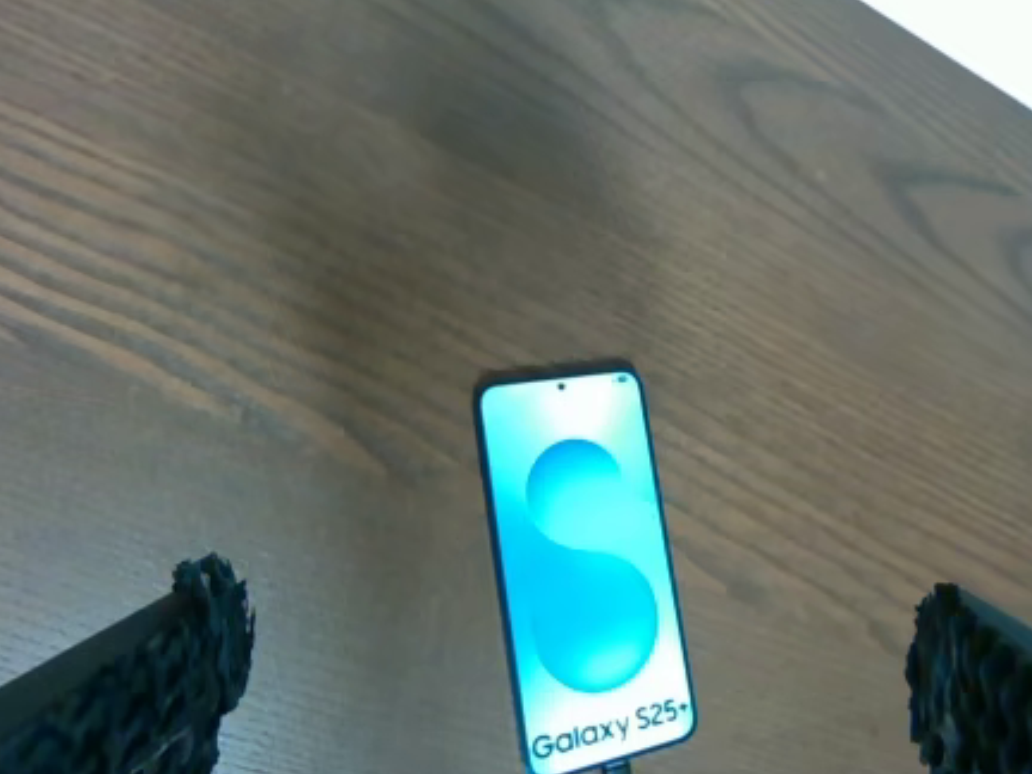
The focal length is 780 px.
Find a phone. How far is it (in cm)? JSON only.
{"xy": [603, 689], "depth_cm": 31.0}
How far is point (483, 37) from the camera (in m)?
0.362
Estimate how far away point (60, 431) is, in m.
0.270
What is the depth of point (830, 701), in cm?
35.7
